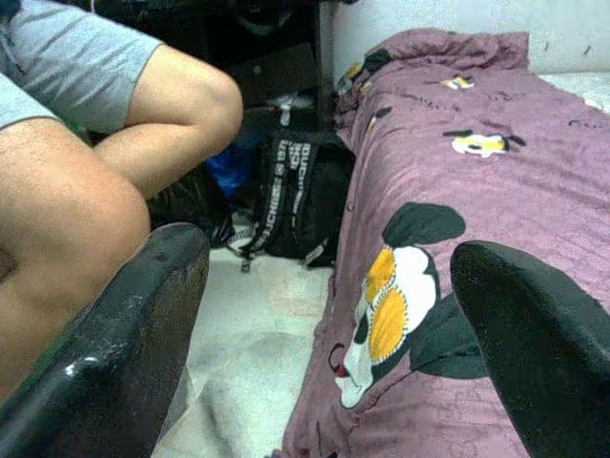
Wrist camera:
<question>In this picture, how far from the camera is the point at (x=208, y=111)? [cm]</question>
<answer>I'd estimate 66.3 cm.</answer>
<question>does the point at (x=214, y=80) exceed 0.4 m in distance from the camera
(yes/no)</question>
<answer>Yes.</answer>
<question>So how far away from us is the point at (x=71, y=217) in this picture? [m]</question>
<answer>Somewhere near 0.357 m.</answer>
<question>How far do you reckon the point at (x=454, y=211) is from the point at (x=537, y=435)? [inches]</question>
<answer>It's about 16.8 in.</answer>
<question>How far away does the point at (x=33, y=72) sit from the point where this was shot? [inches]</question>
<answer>22.0 in or so.</answer>
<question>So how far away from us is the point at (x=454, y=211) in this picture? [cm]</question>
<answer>Estimated at 46.9 cm.</answer>
